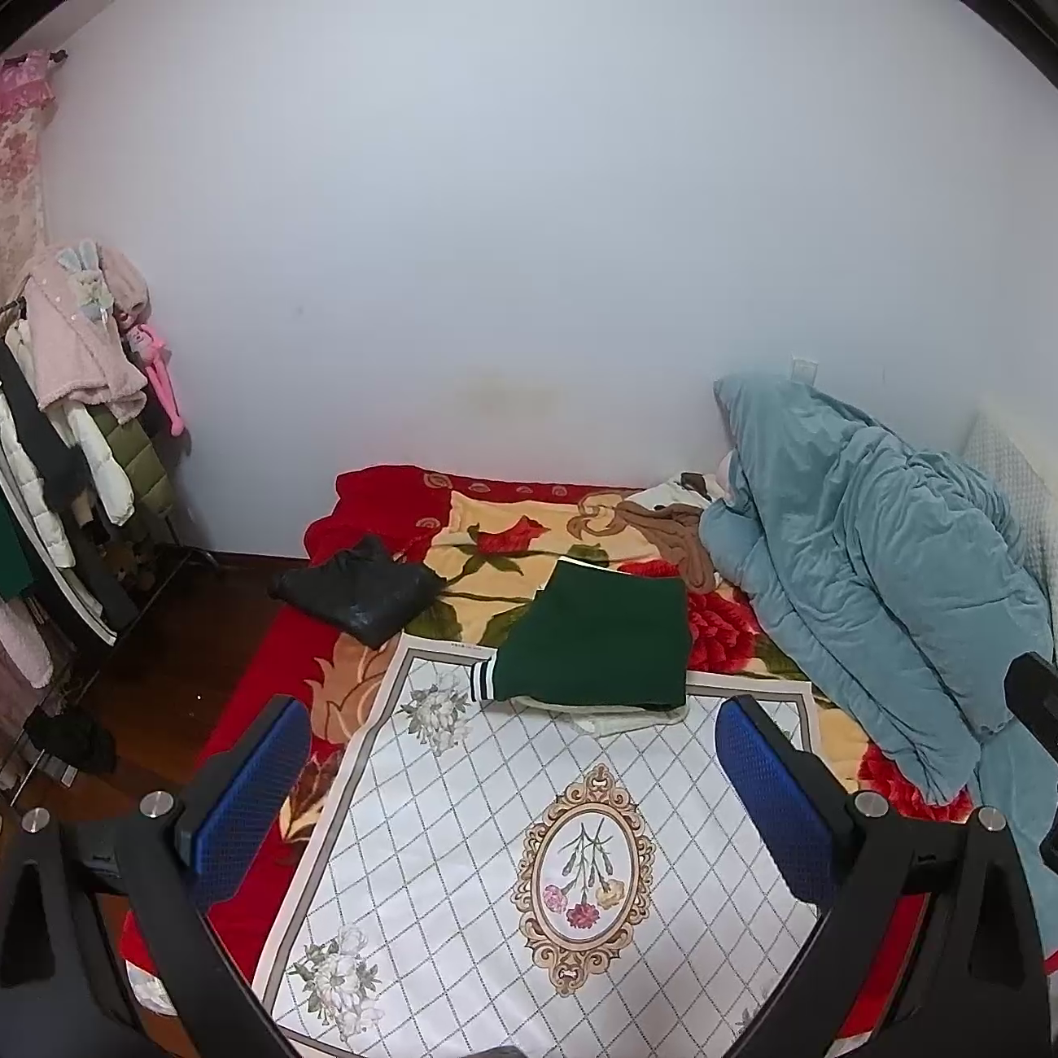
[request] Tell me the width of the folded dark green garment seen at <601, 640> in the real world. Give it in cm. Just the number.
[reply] 33.0
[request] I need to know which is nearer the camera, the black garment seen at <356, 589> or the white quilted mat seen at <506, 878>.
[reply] white quilted mat
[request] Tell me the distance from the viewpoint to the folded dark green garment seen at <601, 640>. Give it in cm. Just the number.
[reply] 84.9
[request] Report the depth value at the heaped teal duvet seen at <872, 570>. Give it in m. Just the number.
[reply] 0.711
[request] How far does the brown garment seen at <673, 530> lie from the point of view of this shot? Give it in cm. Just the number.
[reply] 116.7
